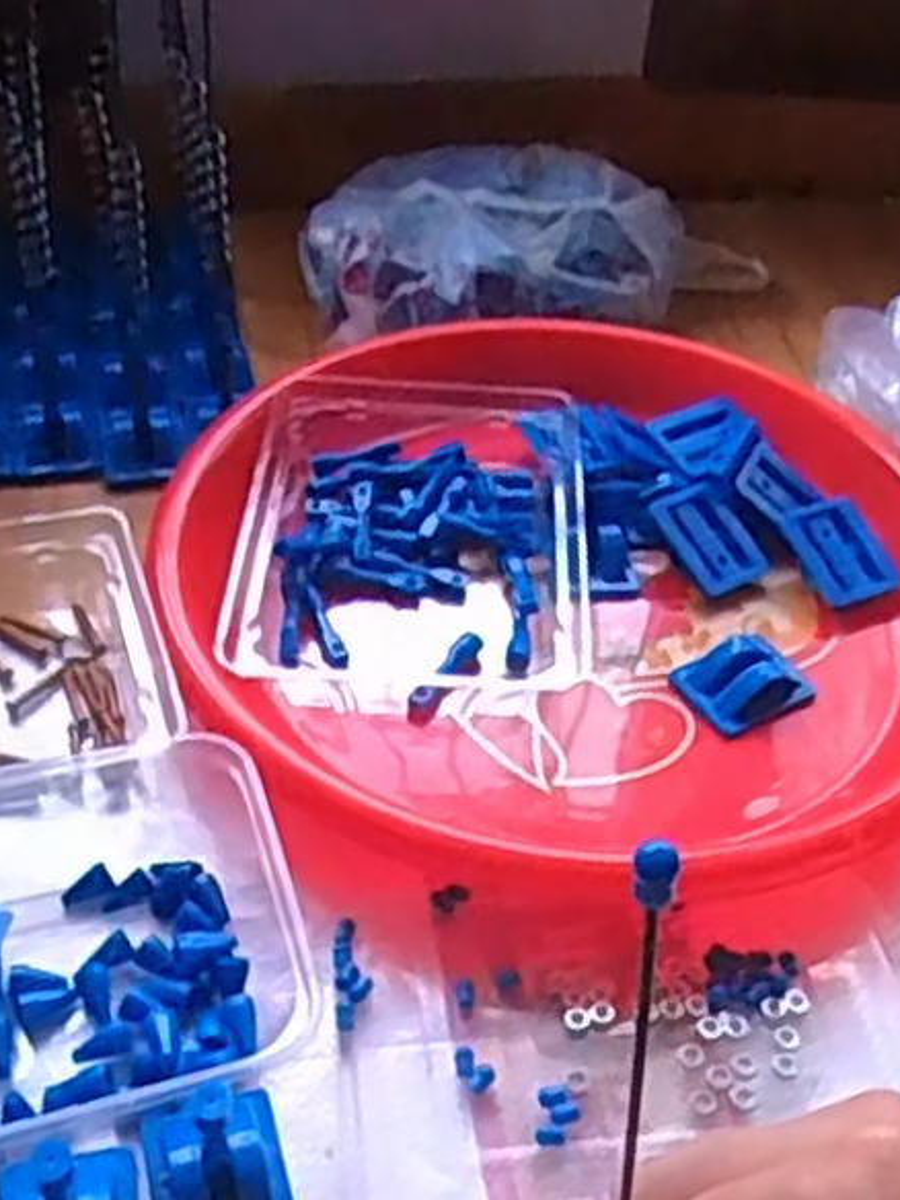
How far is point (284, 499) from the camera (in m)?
0.510
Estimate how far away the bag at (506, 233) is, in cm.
67.6
